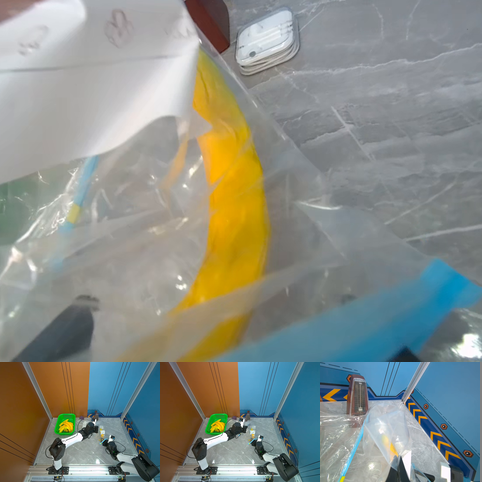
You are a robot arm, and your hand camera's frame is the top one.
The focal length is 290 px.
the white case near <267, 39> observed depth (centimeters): 28.6
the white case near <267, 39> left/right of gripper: right
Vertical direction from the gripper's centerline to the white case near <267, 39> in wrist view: up
